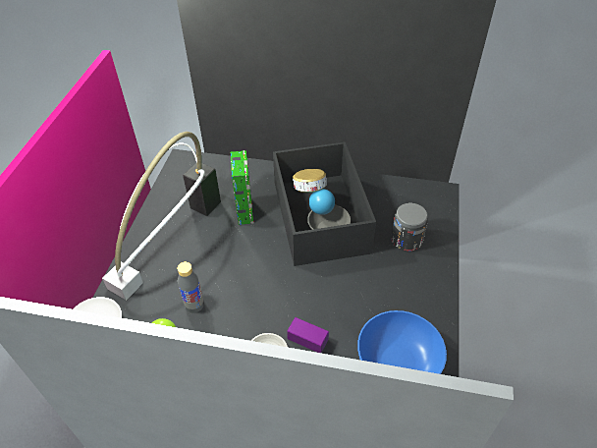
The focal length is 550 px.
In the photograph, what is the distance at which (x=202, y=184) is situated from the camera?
139.0 cm

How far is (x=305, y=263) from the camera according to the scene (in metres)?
1.360

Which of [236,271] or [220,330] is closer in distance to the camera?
[220,330]

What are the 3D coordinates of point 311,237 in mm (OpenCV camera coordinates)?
(31, 31, 1289)

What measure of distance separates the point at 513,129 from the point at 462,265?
93.5 centimetres

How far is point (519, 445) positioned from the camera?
5.526 ft

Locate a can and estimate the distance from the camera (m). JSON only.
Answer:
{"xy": [309, 180], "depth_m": 1.369}

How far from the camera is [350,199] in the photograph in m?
1.505

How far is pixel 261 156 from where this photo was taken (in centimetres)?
195.7

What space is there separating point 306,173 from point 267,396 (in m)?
0.638

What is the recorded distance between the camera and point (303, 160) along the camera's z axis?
59.11 inches

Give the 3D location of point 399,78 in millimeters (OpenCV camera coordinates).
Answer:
(298, -432, 1615)

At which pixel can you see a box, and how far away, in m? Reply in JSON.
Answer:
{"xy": [242, 187], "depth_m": 1.351}

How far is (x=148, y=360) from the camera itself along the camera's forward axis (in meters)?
0.930

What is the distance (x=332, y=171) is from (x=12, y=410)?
1.293m

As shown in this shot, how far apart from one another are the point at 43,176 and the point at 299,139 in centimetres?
87.3

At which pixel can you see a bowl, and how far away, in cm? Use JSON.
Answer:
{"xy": [403, 342], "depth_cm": 120.9}

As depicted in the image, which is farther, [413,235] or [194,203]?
[194,203]

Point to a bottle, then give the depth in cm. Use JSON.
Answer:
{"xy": [189, 288], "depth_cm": 120.1}

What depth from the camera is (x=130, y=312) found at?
4.177ft
